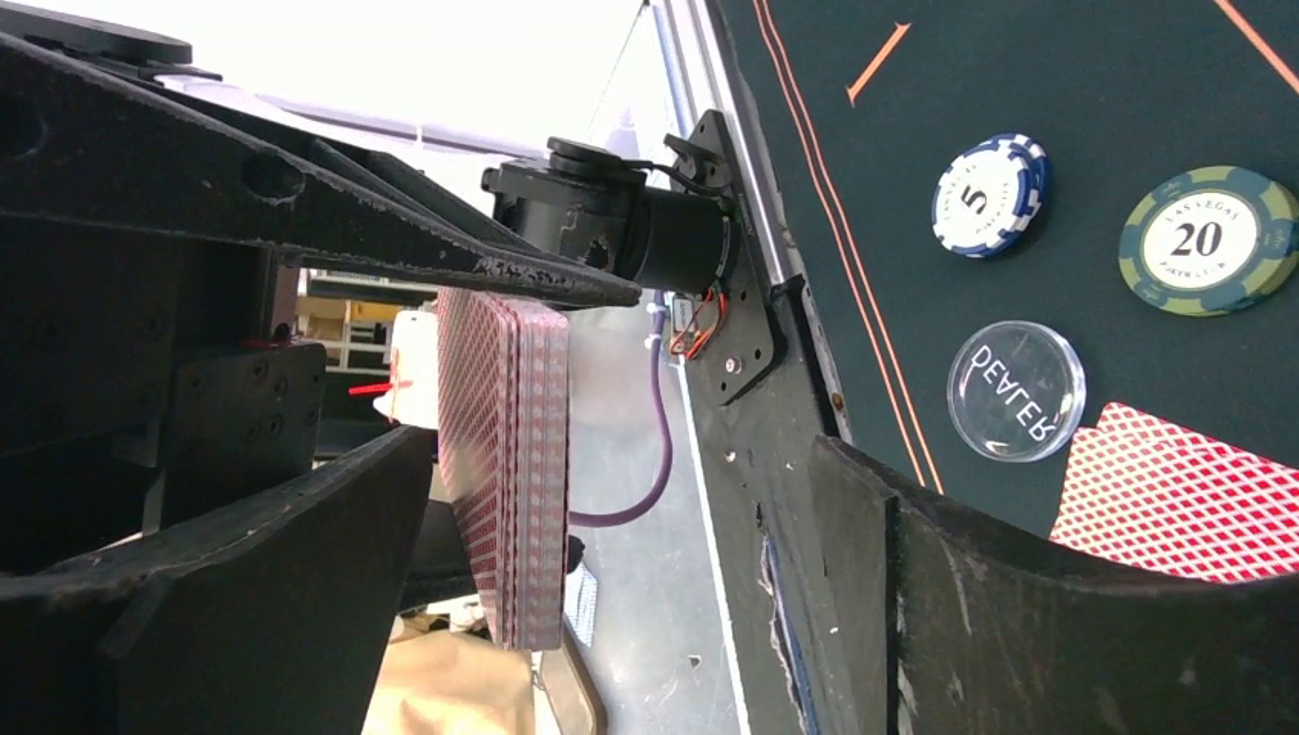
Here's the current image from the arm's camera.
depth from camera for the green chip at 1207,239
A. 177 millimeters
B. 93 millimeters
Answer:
A. 177 millimeters
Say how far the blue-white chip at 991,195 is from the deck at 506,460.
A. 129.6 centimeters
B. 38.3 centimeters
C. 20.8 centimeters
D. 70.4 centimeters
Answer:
C. 20.8 centimeters
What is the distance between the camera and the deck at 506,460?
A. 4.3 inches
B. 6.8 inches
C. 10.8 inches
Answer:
A. 4.3 inches
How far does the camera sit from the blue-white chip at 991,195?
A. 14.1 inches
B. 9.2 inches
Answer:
B. 9.2 inches
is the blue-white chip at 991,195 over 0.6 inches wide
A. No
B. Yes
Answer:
B. Yes
